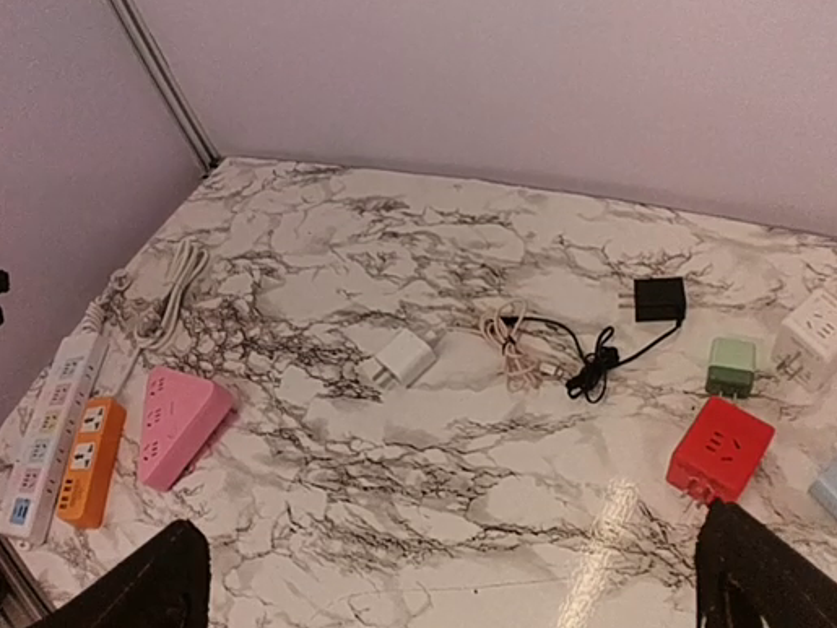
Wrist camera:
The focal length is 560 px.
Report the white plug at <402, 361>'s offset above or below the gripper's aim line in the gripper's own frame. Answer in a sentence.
The TCP, moving up or down in gripper coordinates to center on the white plug at <402, 361>, needs to go 21.6 cm down.
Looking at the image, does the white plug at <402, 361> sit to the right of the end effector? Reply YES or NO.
NO
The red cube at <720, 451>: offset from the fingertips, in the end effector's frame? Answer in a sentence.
The hand-frame displacement from the fingertips to the red cube at <720, 451> is 19.8 cm right, 18.0 cm down and 19.8 cm forward.
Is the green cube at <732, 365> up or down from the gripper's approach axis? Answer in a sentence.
Move down.
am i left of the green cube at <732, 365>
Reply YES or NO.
YES
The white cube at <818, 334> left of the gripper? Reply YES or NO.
NO
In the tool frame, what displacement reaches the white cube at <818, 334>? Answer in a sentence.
It's 30.8 cm right, 12.7 cm down and 26.2 cm forward in the gripper's frame.
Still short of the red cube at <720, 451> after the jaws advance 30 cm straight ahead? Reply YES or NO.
NO
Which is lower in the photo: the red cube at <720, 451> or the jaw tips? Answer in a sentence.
In the photo, the jaw tips appear lower than the red cube at <720, 451>.
